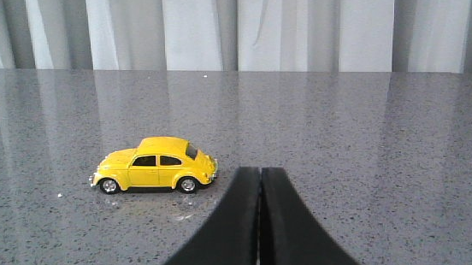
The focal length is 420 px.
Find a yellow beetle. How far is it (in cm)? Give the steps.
Position in the image: (164, 161)
Opposite edges: (98, 165), (216, 164)
Apparent size = √((216 - 98)² + (165 - 164)²) = 118 px
Real size ≈ 10.3 cm
Depth = focal length × real size / apparent size = 420 × 10.3 / 118 = 36.7 cm
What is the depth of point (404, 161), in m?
0.43
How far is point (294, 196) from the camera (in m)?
0.10
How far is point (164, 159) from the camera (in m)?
0.37
